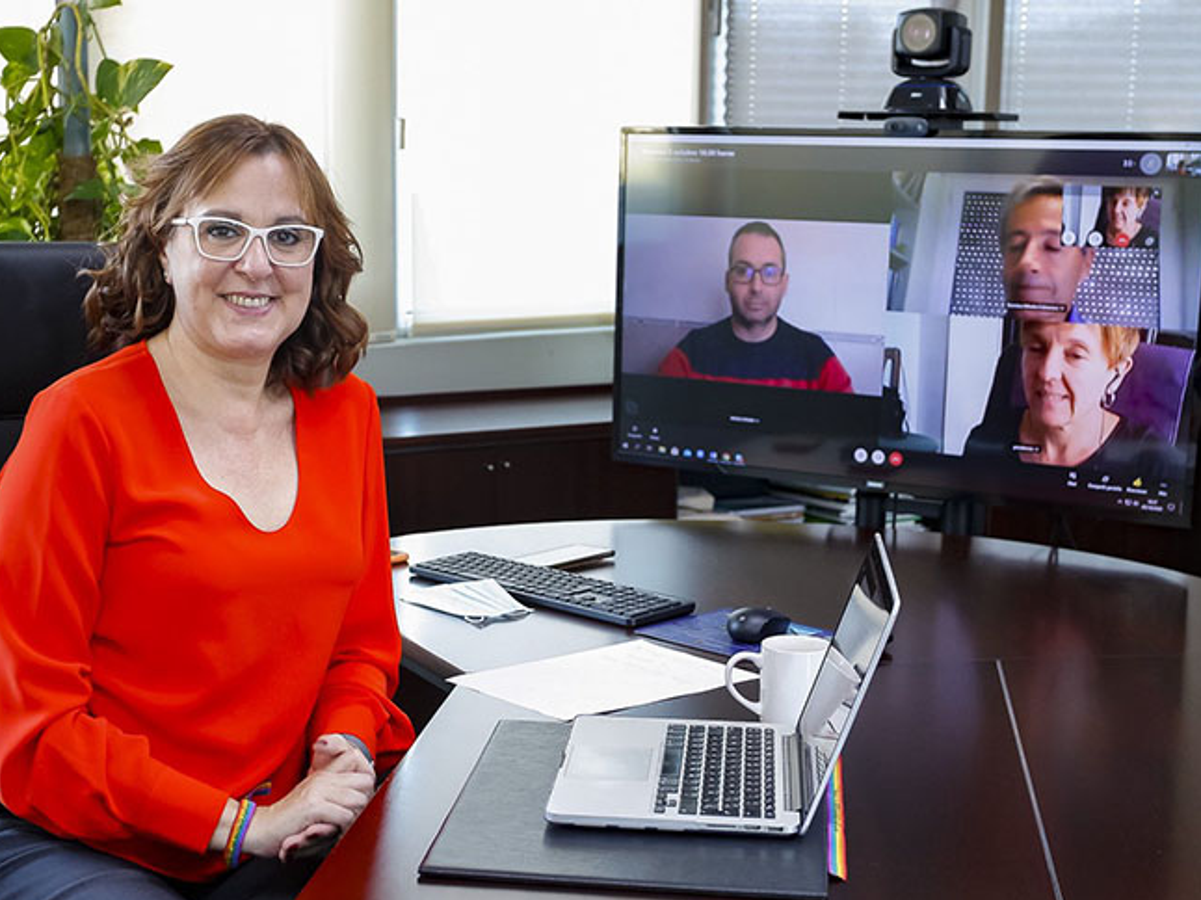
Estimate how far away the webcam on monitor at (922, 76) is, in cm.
276.0
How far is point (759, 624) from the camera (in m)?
2.033
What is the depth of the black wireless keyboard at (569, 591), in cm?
222.9
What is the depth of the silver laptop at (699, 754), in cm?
150.3
